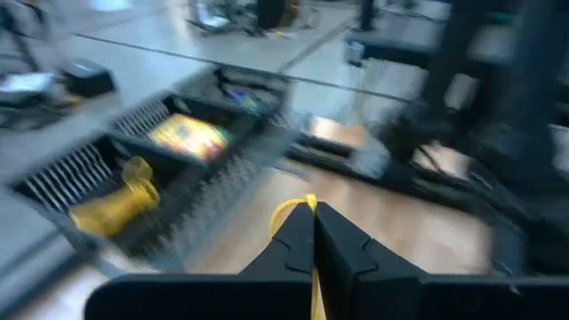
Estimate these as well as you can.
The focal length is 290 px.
**Question:** When you look at this picture and think about how far things are from the camera, which would you say is nearer, the point at (x=515, y=260) or the point at (x=43, y=36)? Format: JSON
**Answer:** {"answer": "point at (x=515, y=260)"}

**Question:** What's the depth to the point at (x=16, y=159), in feet? Format: JSON
**Answer:** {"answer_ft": 6.8}

**Question:** Which is nearer in depth, the point at (x=212, y=17) or the point at (x=212, y=161)? Format: JSON
**Answer:** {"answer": "point at (x=212, y=161)"}

**Question:** Check: the point at (x=339, y=59) nearer than 20 ft to camera? Format: JSON
**Answer:** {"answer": true}

**Question:** please estimate depth for the point at (x=69, y=61)
(Unit: feet) Format: JSON
**Answer:** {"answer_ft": 10.2}

**Question:** How far is the point at (x=515, y=260) away from the point at (x=43, y=36), in feet? Format: JSON
**Answer:** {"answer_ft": 16.2}

**Question:** how far is it the point at (x=212, y=17) to the point at (x=212, y=161)
(Unit: feet) Format: JSON
**Answer:** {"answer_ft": 16.4}

